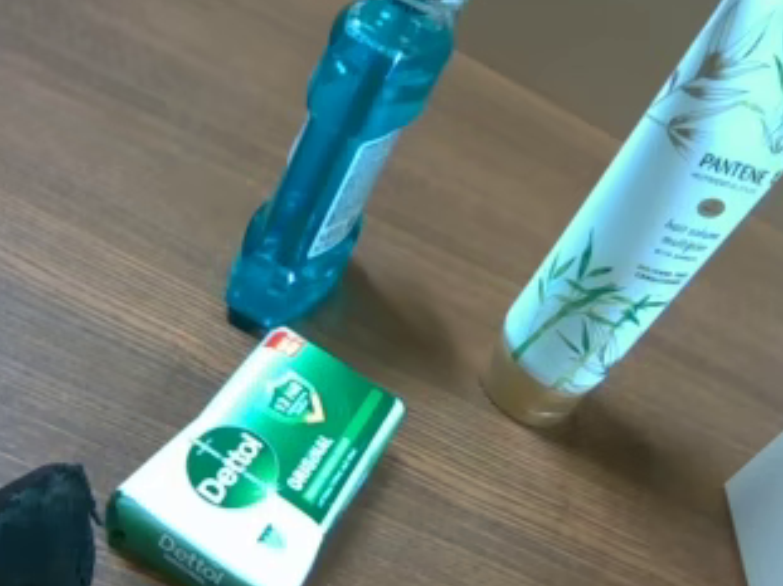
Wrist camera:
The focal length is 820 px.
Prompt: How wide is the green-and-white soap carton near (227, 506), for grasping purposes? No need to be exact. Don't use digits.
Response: five centimetres

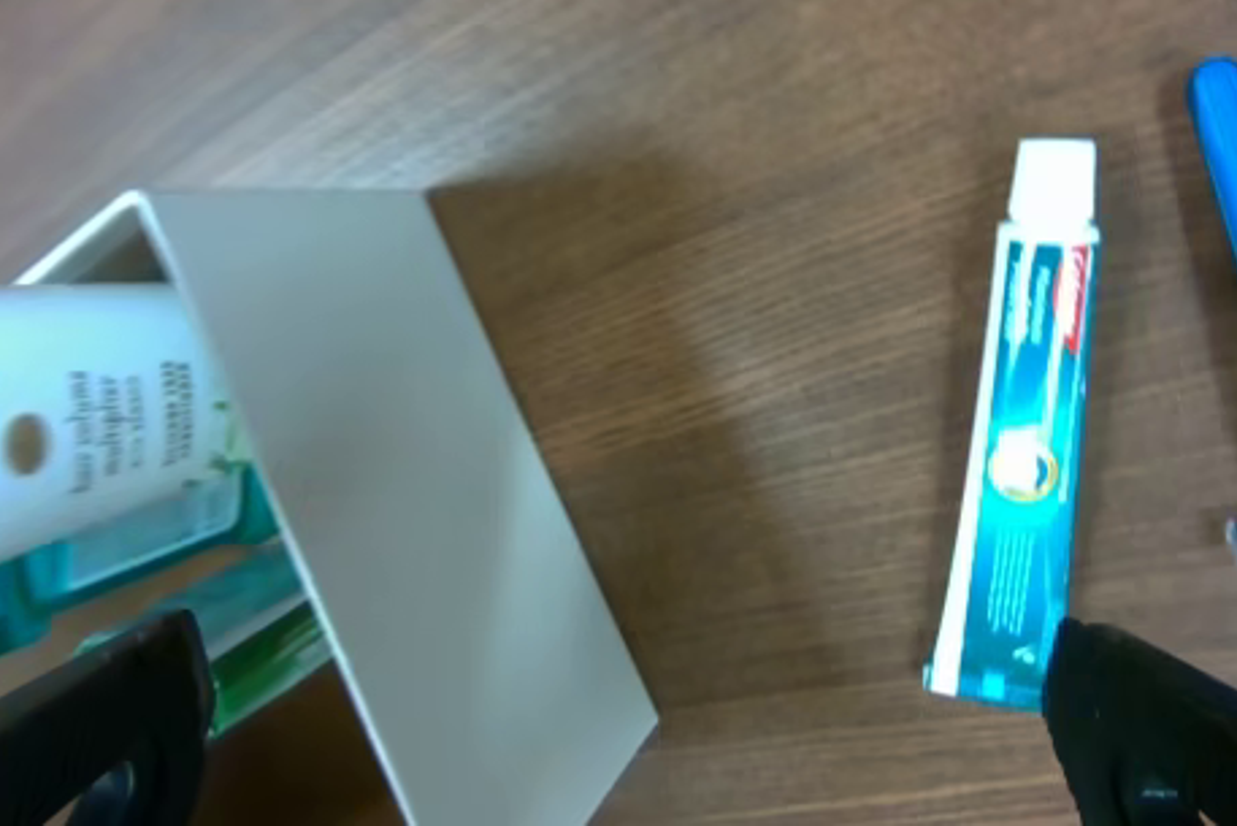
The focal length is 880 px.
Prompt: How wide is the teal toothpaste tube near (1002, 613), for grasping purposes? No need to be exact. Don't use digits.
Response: two centimetres

